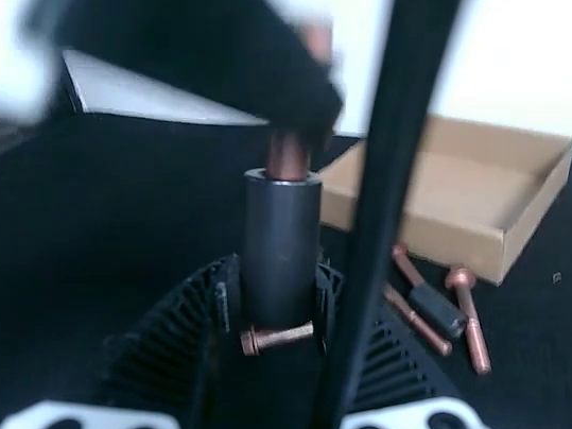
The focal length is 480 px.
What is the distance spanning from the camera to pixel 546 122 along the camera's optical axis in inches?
16.16

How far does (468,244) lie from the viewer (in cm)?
28.8

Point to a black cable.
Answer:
(396,160)

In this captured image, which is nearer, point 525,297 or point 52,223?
point 525,297

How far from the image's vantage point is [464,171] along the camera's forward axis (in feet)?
1.349

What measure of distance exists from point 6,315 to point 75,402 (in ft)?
1.031

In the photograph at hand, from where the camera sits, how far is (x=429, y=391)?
83mm

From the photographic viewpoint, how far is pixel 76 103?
27.12 inches

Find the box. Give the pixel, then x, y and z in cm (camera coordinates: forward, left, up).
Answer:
[502,215], at (35.3, -16.2, 0.0)

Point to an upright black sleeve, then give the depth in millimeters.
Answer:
(281,233), 114 millimeters

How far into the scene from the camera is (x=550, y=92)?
39.7 cm

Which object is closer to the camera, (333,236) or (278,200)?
(278,200)

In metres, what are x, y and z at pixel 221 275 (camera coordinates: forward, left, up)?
(0.123, 0.016, -0.016)

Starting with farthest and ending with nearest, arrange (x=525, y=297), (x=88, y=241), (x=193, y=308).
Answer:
(x=88, y=241) → (x=525, y=297) → (x=193, y=308)

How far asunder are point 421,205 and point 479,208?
4.3 cm

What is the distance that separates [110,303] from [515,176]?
32.7 cm

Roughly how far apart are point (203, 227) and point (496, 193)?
0.239 m

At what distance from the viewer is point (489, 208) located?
0.362 meters

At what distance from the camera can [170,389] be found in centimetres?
8.5

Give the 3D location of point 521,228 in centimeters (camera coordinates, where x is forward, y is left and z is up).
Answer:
(29.3, -14.6, -0.9)
